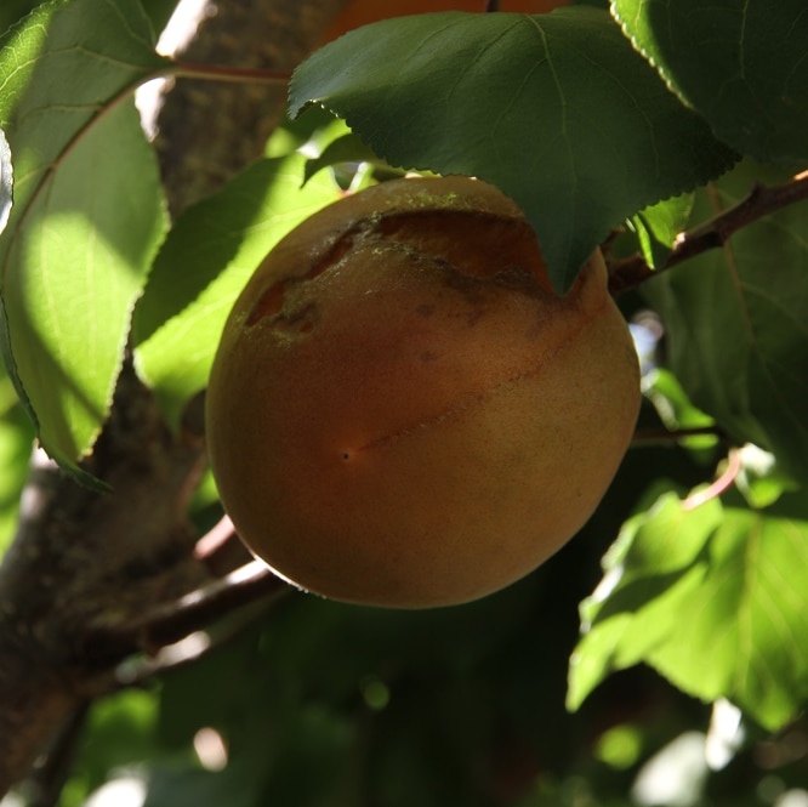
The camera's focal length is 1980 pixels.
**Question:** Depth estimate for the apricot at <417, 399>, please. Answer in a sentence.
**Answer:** The photo places the apricot at <417, 399> at a depth of 0.211 metres.

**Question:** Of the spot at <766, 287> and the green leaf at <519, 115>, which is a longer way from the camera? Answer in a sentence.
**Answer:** From the camera's viewpoint, the farther of the spot at <766, 287> and the green leaf at <519, 115> is the spot at <766, 287>.

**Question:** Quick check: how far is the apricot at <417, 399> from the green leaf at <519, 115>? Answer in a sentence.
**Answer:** The direct distance between the apricot at <417, 399> and the green leaf at <519, 115> works out to 0.032 metres.

